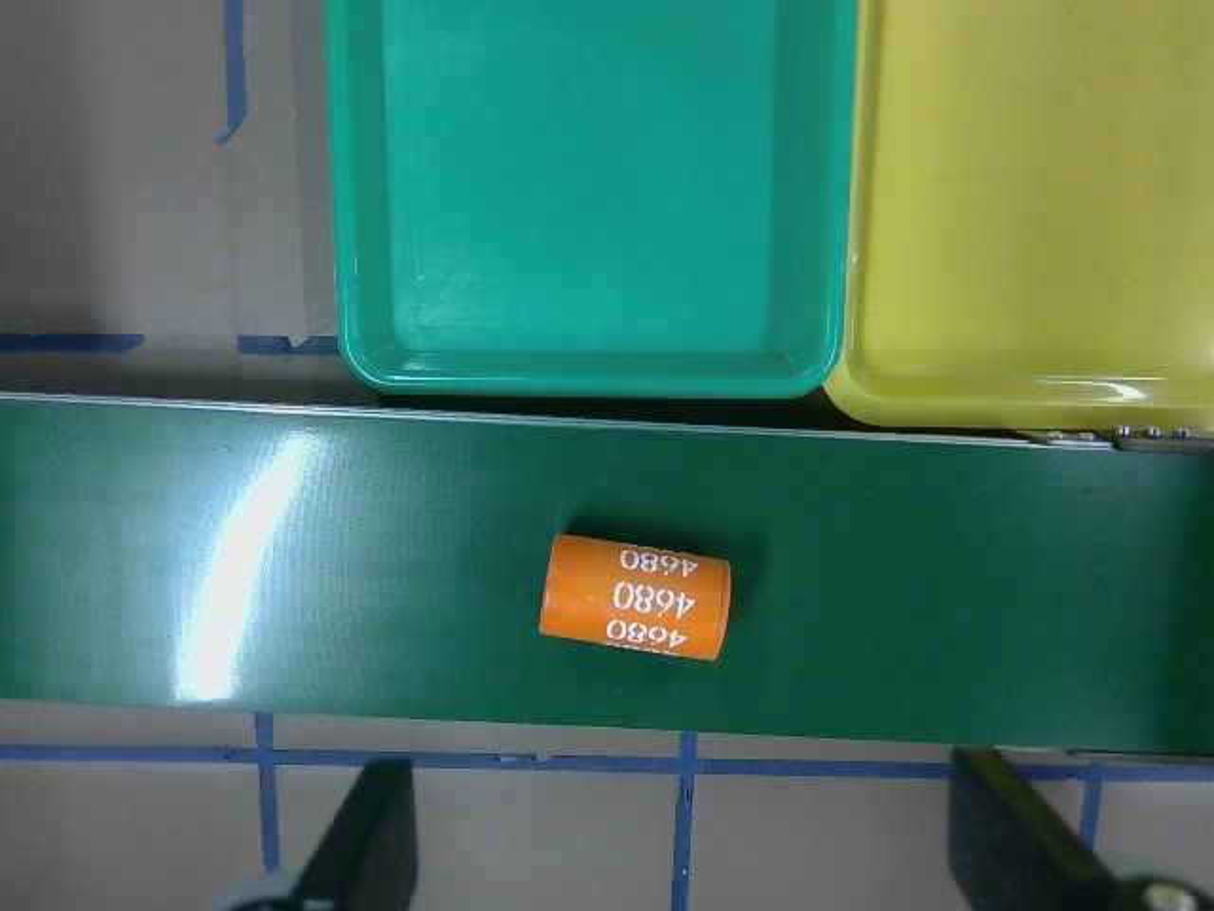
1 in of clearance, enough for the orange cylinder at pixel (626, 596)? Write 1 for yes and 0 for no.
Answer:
0
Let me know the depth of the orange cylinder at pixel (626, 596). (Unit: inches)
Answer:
15.3 in
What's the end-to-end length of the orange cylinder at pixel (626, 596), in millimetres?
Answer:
81 mm
